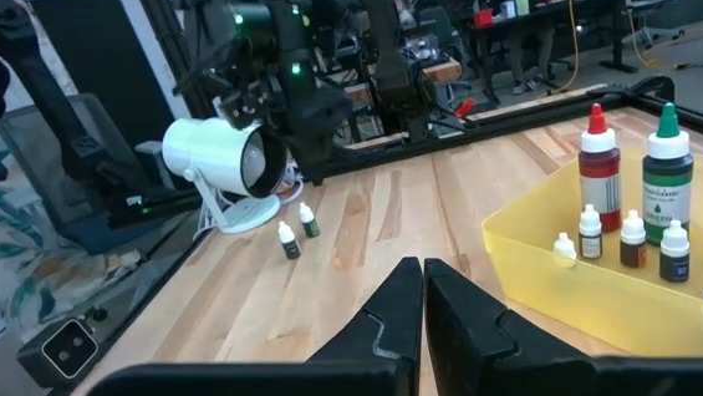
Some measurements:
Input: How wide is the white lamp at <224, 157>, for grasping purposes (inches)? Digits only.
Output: 4.7
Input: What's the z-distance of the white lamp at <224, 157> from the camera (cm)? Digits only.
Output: 54.5
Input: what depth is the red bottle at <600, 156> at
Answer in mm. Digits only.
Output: 353
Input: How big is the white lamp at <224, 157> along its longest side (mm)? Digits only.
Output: 179
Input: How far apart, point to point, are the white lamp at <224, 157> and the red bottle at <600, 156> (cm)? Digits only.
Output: 45.1
